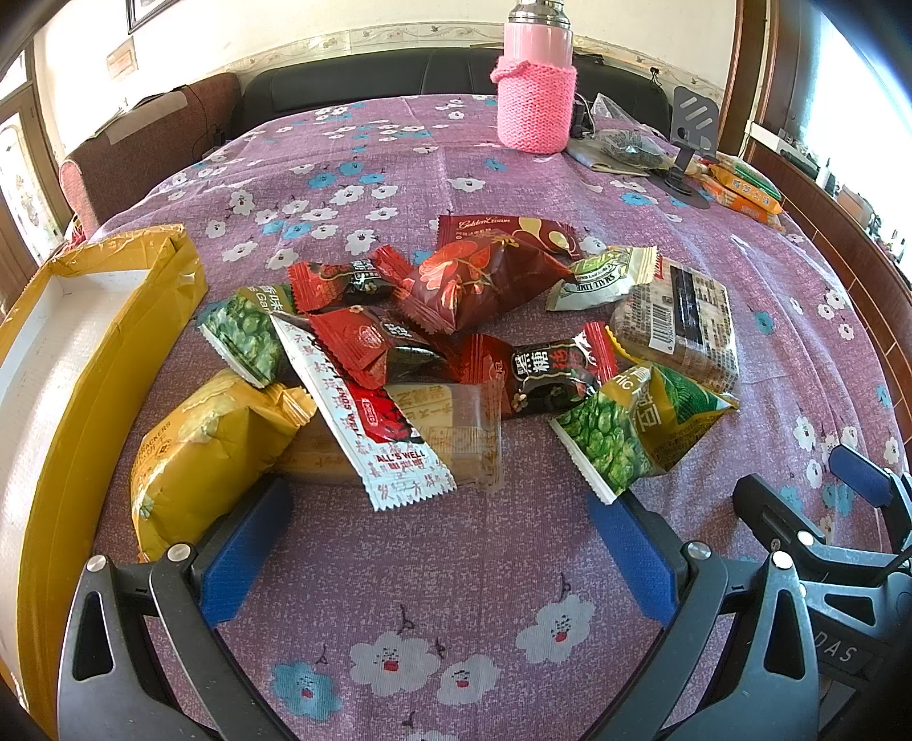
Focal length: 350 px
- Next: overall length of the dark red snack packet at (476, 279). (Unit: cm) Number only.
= 8.1
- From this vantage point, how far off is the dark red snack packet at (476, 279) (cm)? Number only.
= 13.2
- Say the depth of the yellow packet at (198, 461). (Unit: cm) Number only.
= 7.9
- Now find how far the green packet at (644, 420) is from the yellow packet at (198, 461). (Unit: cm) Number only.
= 13.2
